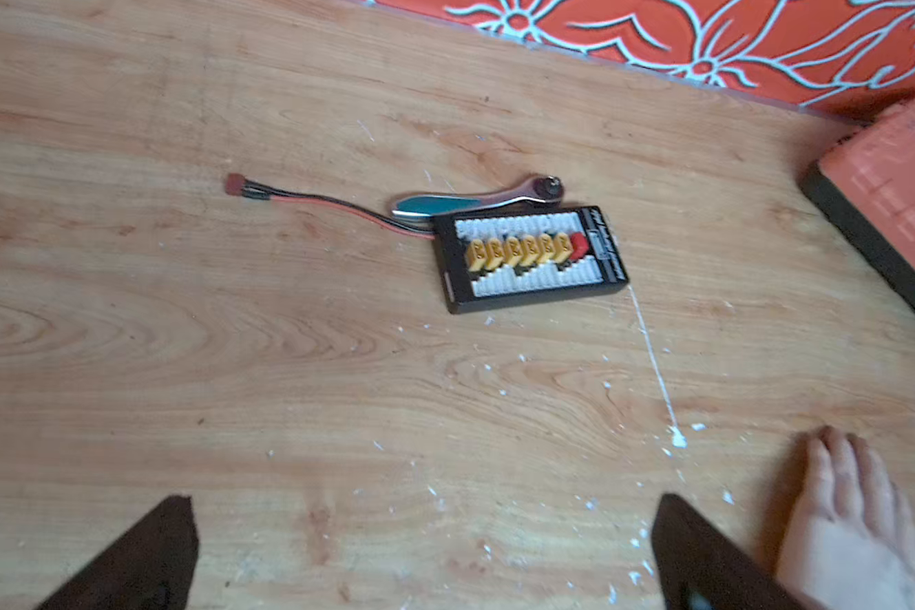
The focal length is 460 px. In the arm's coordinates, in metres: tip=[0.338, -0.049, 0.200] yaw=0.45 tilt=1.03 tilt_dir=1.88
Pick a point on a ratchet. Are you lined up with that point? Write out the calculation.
Ratchet: pixel (473, 202)
Spot straight below the gripper: (343, 542)
Gap right in the picture ≈ 0.082 m
Gap up in the picture ≈ 0.216 m
Picture right, in the arm's axes = (cos(yaw), sin(yaw)) = (cos(0.45), sin(0.45)) = (0.900, 0.435)
Picture up, in the arm's axes = (-sin(yaw), cos(yaw)) = (-0.435, 0.900)
Move = gap right × picture right + gap up × picture up = 0.082 × (0.900, 0.435) + 0.216 × (-0.435, 0.900) = (-0.020, 0.230) m
Goal = tip + move = (0.338, -0.049) + (-0.020, 0.230) = (0.318, 0.181) m
Length of the move = √((-0.020)² + 0.230²) = 0.231 m
Lined up (within 0.02 m)? 0.231 ≥ 0.02, so no
